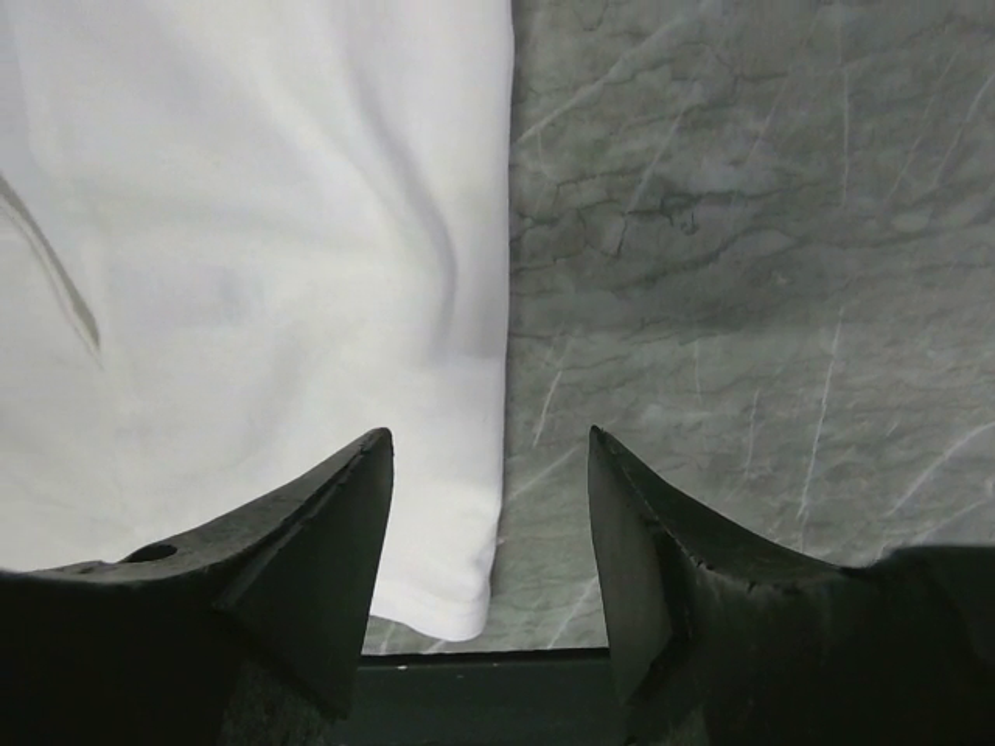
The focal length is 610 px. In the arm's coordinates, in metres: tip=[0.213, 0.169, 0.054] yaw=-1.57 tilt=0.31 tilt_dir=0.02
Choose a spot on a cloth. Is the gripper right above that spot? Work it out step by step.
Cloth: at (254, 190)
Going straight down, the gripper lands at: (495, 350)
Error right in the image ≈ -0.063 m
Error up in the image ≈ 0.050 m
Image right, in the arm's axes = (cos(yaw), sin(yaw)) = (cos(-1.57), sin(-1.57)) = (0.001, -1.000)
Image up, in the arm's axes = (-sin(yaw), cos(yaw)) = (1.000, 0.001)
Move = error right × image right + error up × image up = -0.063 × (0.001, -1.000) + 0.050 × (1.000, 0.001) = (0.050, 0.063) m
New position = tip + move = (0.213, 0.169) + (0.050, 0.063) = (0.263, 0.232) m
Length of the move = √(0.050² + 0.063²) = 0.080 m
Lined up (within 0.02 m)? 0.080 ≥ 0.02, so no
